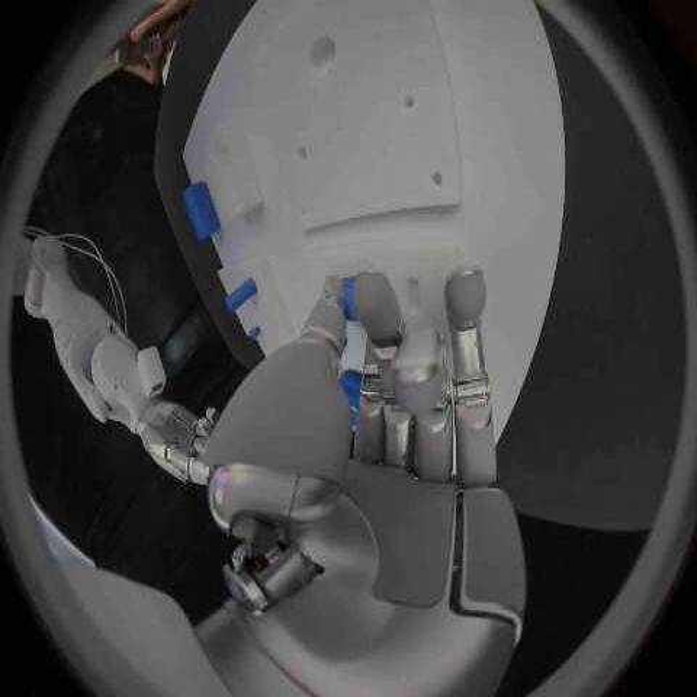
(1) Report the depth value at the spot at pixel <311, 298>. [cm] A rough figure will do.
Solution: 18 cm
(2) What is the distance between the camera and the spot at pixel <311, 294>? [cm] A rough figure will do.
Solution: 17 cm
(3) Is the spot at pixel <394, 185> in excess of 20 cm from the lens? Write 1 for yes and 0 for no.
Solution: 0
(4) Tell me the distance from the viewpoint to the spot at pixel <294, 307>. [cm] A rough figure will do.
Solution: 20 cm
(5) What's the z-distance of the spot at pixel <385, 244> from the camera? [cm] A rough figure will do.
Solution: 10 cm
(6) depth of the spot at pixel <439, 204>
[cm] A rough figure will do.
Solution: 8 cm
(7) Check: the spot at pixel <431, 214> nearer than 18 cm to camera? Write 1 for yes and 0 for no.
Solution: 1
